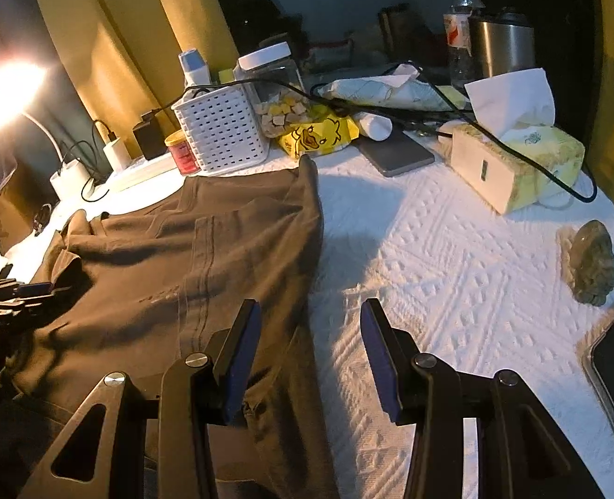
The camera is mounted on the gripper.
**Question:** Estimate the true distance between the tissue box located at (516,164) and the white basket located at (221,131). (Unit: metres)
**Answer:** 0.327 metres.

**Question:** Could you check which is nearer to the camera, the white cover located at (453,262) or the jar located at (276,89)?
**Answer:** The white cover.

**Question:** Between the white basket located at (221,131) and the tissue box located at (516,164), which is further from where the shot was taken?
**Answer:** The white basket.

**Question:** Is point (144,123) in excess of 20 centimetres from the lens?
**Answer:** Yes.

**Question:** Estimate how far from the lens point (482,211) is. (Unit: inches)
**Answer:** 8.5 inches.

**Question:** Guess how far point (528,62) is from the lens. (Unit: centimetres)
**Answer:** 19.8 centimetres.

